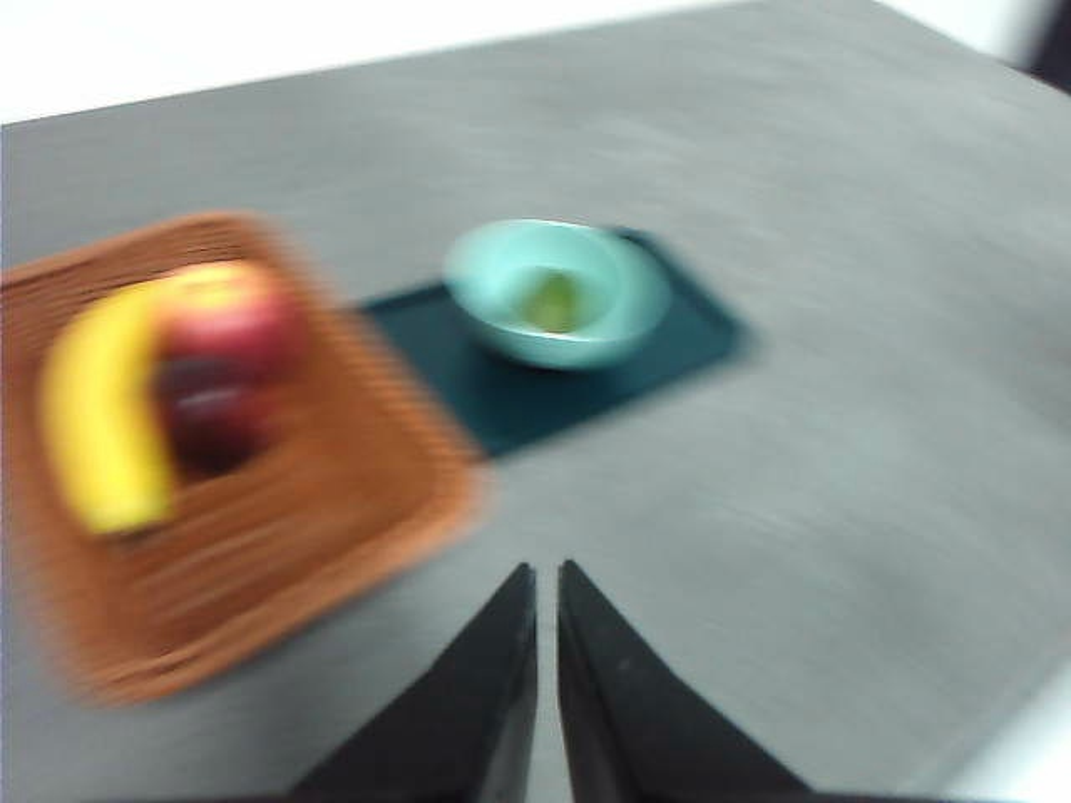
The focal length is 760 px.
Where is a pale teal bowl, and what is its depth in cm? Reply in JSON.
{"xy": [496, 263], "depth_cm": 52.1}
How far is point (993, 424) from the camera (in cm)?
52.7
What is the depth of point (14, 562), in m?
0.398
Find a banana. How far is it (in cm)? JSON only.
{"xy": [106, 444], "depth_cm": 39.4}
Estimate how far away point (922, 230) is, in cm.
68.4
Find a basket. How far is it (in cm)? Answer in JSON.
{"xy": [362, 484], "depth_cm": 43.6}
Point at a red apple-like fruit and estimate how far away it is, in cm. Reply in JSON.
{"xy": [228, 310], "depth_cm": 43.0}
